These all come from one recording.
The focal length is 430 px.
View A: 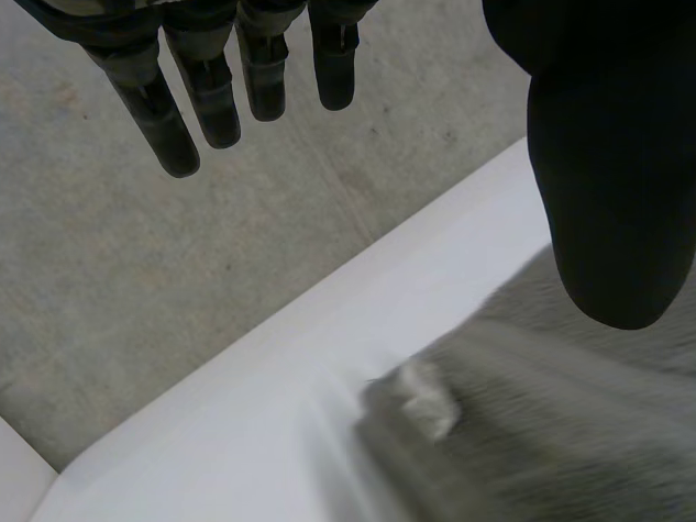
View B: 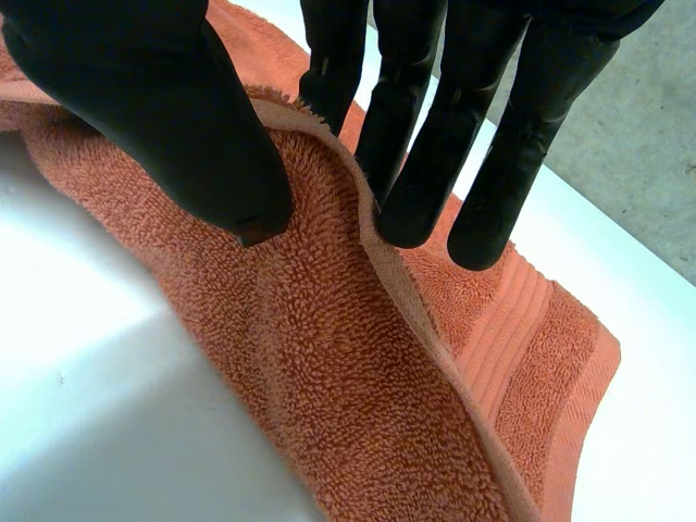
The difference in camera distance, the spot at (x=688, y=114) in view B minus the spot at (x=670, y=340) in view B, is one hundred twenty-nine millimetres.
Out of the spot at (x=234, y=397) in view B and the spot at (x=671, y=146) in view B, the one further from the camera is the spot at (x=671, y=146) in view B.
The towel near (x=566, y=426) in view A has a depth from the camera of one hundred ninety-three millimetres.
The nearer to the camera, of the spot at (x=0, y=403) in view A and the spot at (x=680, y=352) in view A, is the spot at (x=680, y=352) in view A.
